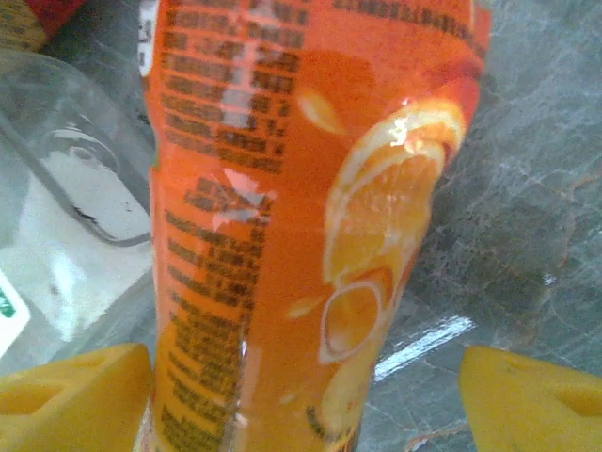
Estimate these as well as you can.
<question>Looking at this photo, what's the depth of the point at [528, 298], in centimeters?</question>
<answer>10.5 centimetres.</answer>
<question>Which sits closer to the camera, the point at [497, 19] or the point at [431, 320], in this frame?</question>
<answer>The point at [497, 19].</answer>
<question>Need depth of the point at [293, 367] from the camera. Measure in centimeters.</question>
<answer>6.3 centimetres.</answer>
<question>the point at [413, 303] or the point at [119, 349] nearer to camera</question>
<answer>The point at [119, 349].</answer>
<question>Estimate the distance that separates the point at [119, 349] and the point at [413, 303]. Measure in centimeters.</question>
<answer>8.3 centimetres.</answer>
